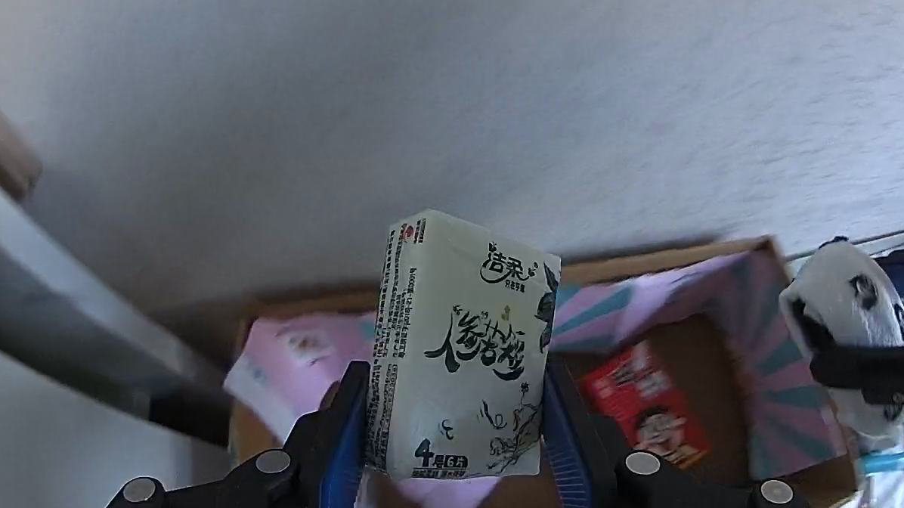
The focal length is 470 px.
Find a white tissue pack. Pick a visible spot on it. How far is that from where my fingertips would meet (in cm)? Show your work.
Where the fingertips would meet: pixel (457, 399), depth ≈ 13.1 cm
White tissue pack: pixel (461, 351), depth ≈ 10.1 cm
Ahead = object depth - fingertip depth = 10.1 - 13.1 = -3.0 cm
Right of the fingertips ≈ 0.1 cm
Down from the fingertips ≈ -1.9 cm
Straight-line distance = √(ahead² + right² + down²) = √((-3.0)² + 0.1² + (-1.9)²) = 3.6 cm
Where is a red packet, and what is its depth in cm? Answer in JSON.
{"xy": [645, 411], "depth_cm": 24.3}
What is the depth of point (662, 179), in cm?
17.9
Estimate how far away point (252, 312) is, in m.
0.235
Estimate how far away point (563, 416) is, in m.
0.095
